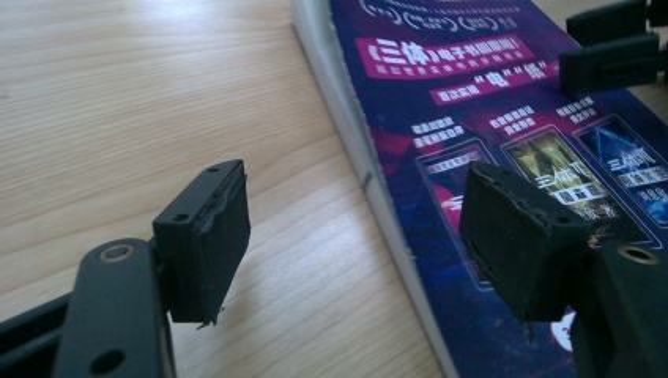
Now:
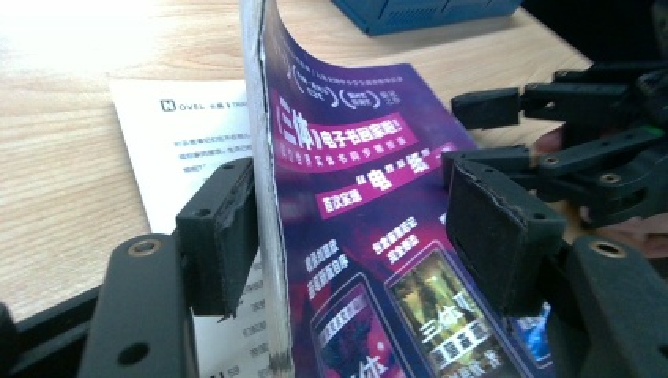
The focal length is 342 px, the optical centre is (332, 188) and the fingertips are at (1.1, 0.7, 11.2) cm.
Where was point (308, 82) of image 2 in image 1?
[424, 19]
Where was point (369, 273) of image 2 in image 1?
[485, 138]
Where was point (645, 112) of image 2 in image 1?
out of view
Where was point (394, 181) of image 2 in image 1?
[511, 82]
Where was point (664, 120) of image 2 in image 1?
out of view
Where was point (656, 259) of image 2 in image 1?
out of view
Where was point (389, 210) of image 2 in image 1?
[507, 99]
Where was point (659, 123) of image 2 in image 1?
out of view
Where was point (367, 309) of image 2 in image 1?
[482, 160]
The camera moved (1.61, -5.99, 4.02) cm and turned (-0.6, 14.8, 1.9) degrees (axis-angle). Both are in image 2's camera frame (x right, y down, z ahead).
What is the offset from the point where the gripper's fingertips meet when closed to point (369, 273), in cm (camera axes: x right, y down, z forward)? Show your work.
Same point in image 1: (485, 138)
Lens distortion: small
Corrected for the turn = (485, 138) rotated by (0.6, -14.8, -1.9) degrees = (387, 135)
Shift in y = 135 - 273 = -138 px
Pixels from centre = 135 - 188 = -53 px
Depth = (focal length × move down - pixels from centre × move ahead) / shift = (342 × (-5.99) - (-53) × 4.02) / (-138) = (-2048.58 - (-213.06)) / (-138) = -1835.52 / (-138) = 13.3 cm
Right of the camera = (x - centre x) × depth / focal length = (369 - 332) × 13.3 / 342 = 1.4 cm
Down from the camera = (y - centre y) × depth / focal length = (273 - 188) × 13.3 / 342 = 3.3 cm
Offset = (right, down, depth) - fingertips = (1.4, 3.3, 13.3) - (1.1, 0.7, 11.2) = (0.3, 2.6, 2.1) cm
Is that point where the fingertips would close? no
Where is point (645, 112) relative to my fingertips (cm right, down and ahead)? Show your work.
Same point in image 1: out of view, so can't triangulate
Estimated depth ≈ 15.2 cm
Right of the camera = (x - centre x) × depth / focal length = (645 - 332) × 15.2 / 342 = 13.9 cm
Down from the camera = (y - centre y) × depth / focal length = (112 - 188) × 15.2 / 342 = -3.4 cm
Offset = (right, down, depth) - fingertips = (13.9, -3.4, 15.2) - (1.1, 0.7, 11.2) = (12.8, -4.1, 4.0) cm
Is that point where the fingertips would close? no
